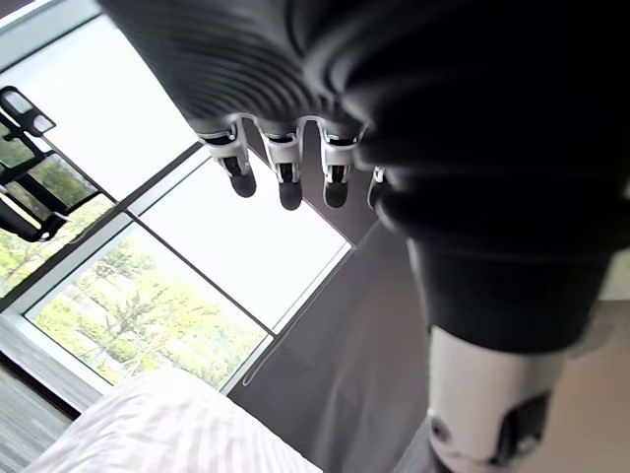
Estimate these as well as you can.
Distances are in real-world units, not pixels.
Query: For the log: distance between pixel (x=341, y=126) and pixel (x=283, y=189)? Reply in plain English.
Result: Measured point to point, pixel (x=341, y=126) and pixel (x=283, y=189) are 0.076 metres apart.
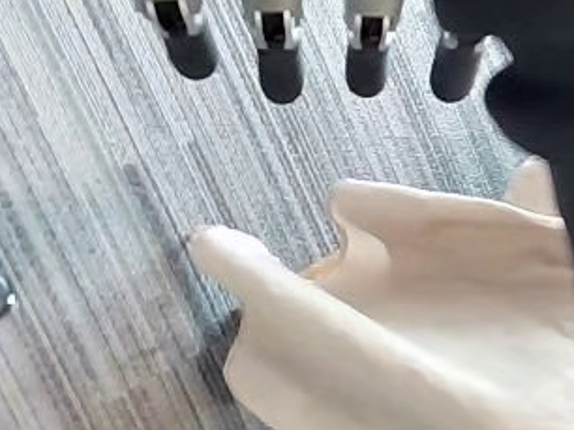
Query: For the log: distance between pixel (x=100, y=340) and pixel (x=516, y=141)? Reply in plain English.
Result: Measured point to point, pixel (x=100, y=340) and pixel (x=516, y=141) are 0.587 metres apart.
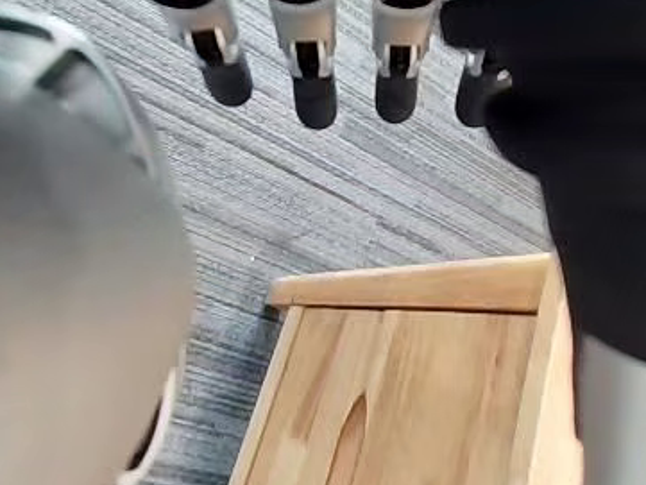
Query: For the log: distance between the wooden table at (x=399, y=450) and pixel (x=412, y=437)? Reply in plain English.
Result: Measured point to point, the wooden table at (x=399, y=450) and pixel (x=412, y=437) are 0.014 metres apart.
